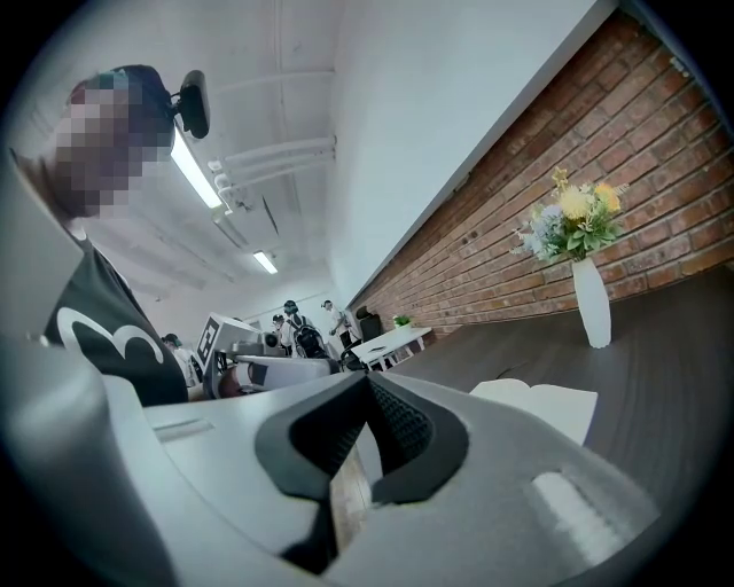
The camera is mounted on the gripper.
camera depth of point [246, 302] (centimetres): 414
point [252, 166] depth value (centimetres): 130
front-most of point [423, 337], point [401, 295]: point [423, 337]
point [508, 224] z-depth (centimetres): 56
point [313, 308] depth (from camera) (centimetres): 452
point [436, 295] depth value (centimetres): 117
point [508, 224]–point [436, 295] distance (centimetres): 69
